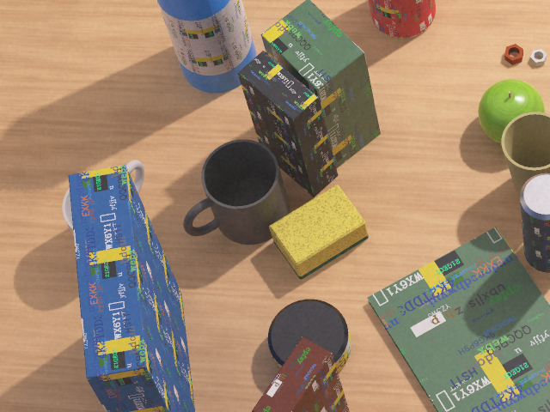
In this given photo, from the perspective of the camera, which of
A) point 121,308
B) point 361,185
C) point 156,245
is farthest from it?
point 361,185

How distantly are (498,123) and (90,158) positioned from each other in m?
0.46

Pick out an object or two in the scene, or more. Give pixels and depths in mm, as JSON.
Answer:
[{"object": "nut", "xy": [514, 49], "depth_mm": 2315}, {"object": "mug", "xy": [241, 193], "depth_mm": 2283}]

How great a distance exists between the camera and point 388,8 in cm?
229.1

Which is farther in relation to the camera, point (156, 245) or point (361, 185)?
point (361, 185)

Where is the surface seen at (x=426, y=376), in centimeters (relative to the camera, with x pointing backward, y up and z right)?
(-214.7, -17.7, 15.7)

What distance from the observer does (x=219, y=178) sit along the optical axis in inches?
88.95

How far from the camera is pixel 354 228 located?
7.236 feet

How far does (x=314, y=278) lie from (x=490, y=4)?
388 mm

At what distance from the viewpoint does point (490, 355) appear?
2147 millimetres

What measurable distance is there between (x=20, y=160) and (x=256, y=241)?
299 mm

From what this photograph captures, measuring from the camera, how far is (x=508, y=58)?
2.31 meters

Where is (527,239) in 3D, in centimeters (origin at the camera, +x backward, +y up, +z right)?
(-214.4, -3.5, 26.1)

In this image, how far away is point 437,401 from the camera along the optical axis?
213.3 cm

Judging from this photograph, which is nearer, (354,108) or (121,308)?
(121,308)

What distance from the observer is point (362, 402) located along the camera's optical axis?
7.069 feet

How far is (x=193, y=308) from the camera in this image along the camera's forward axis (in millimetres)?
2232

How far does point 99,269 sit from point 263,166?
37.5 cm
